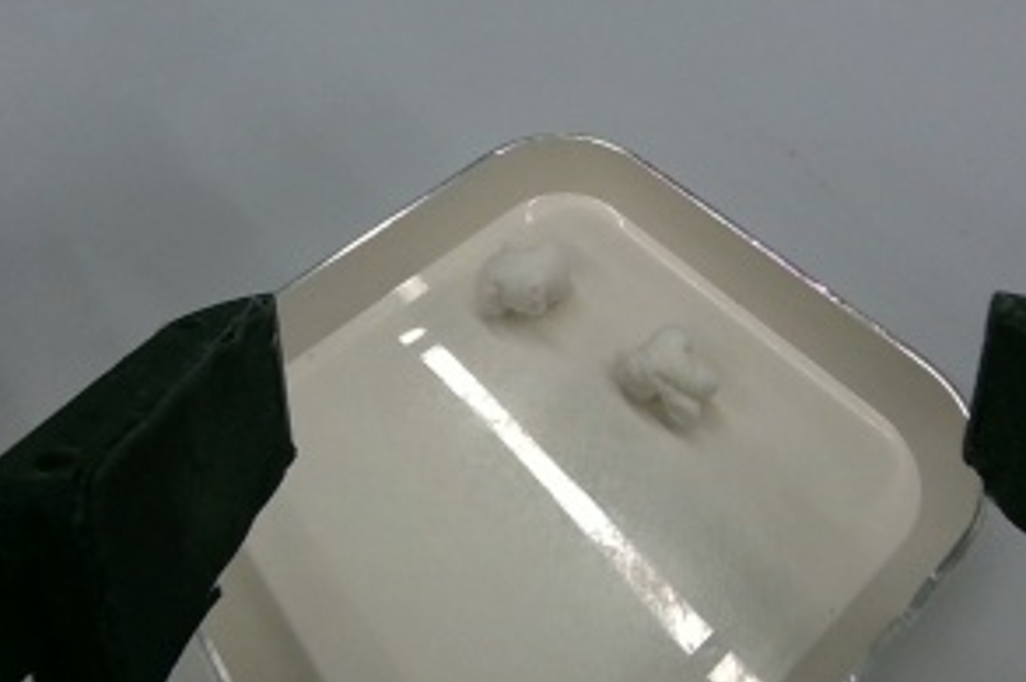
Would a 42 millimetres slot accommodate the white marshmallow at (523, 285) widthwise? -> Yes.
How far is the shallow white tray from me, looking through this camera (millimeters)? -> 168
